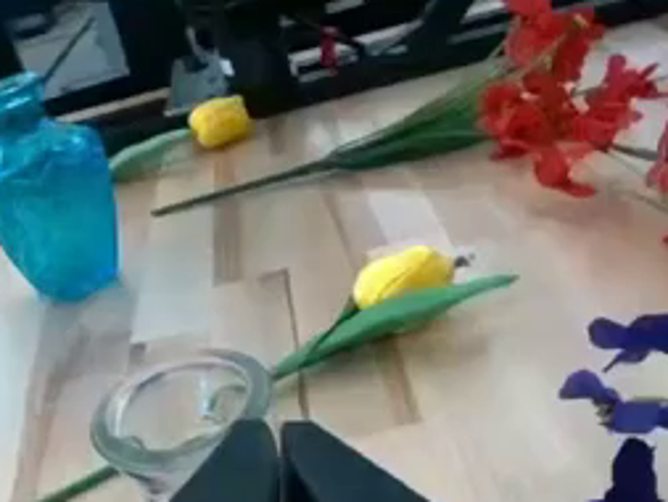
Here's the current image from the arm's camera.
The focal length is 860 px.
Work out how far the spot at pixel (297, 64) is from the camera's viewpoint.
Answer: 0.774 m.
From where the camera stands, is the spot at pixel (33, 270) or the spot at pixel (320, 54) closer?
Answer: The spot at pixel (33, 270).
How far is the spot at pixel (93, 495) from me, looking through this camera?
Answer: 0.337 m.
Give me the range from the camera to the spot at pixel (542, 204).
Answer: 0.488 m.
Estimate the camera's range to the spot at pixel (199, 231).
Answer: 0.550 m.
